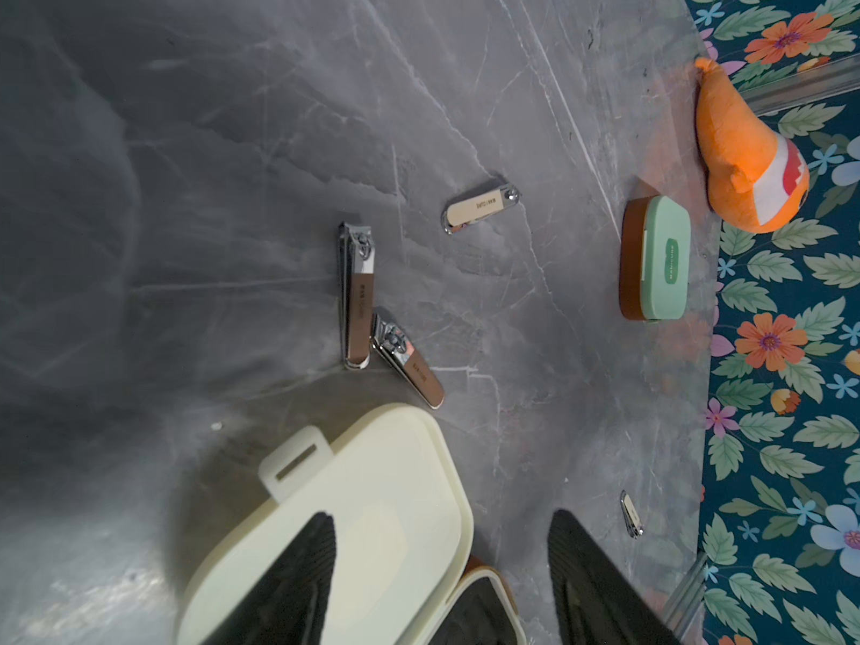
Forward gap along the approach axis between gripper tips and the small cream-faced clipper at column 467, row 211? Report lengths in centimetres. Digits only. 13.5
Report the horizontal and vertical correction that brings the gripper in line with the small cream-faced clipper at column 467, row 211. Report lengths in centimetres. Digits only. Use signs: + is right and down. [1.0, -5.2]
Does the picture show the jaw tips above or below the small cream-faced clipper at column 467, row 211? below
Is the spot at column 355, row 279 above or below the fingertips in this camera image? above
